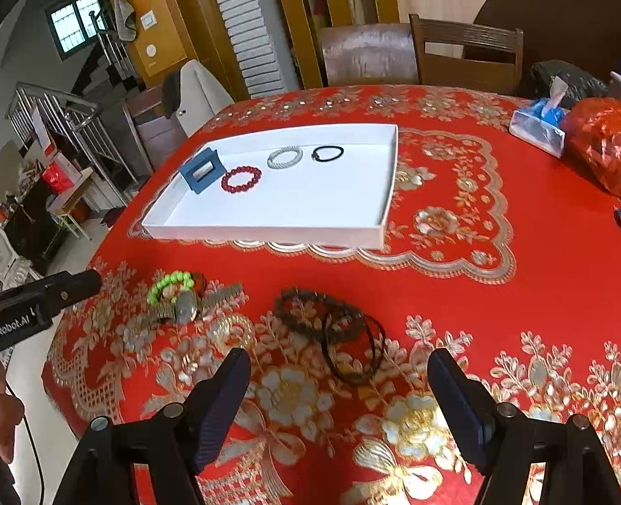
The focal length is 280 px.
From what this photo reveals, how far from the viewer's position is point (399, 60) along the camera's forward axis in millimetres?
804

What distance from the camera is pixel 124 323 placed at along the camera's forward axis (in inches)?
11.66

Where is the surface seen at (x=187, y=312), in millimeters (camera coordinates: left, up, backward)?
(126, -58, -264)

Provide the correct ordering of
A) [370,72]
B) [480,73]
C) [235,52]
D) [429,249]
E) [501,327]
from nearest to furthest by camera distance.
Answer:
[501,327]
[429,249]
[480,73]
[370,72]
[235,52]

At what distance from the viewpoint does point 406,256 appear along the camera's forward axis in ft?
0.849

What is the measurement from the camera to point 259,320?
25.3 cm

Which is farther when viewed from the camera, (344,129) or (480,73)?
(480,73)

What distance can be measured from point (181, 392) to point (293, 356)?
0.118m

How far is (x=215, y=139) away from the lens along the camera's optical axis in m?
0.563

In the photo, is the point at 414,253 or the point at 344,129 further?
the point at 344,129

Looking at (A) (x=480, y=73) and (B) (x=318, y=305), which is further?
(A) (x=480, y=73)

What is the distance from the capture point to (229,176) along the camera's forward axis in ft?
1.378

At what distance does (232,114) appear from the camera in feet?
2.147

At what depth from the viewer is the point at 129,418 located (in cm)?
21.4

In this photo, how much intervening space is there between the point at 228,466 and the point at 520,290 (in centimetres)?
29.8

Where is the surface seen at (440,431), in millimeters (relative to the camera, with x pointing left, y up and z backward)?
(-91, -127, -156)

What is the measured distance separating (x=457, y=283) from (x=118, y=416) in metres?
0.378

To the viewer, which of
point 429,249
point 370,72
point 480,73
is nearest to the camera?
point 429,249

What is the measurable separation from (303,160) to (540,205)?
331mm

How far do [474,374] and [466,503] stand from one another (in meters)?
0.104

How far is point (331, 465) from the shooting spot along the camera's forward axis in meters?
0.160

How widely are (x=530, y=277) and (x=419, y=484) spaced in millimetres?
210

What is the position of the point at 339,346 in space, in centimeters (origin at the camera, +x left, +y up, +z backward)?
(-2.3, -7.6, -21.9)
